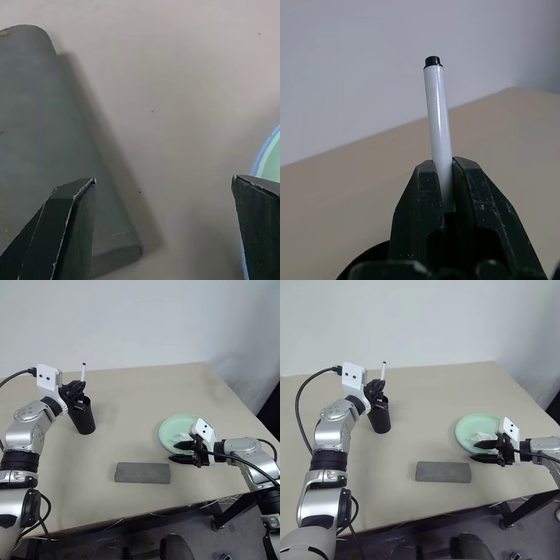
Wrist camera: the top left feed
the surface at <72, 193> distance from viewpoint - 7.2 cm
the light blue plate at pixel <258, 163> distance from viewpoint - 11.9 cm
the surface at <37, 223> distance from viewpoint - 6.3 cm
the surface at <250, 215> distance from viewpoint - 8.1 cm
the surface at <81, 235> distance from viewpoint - 6.9 cm
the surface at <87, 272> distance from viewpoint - 7.6 cm
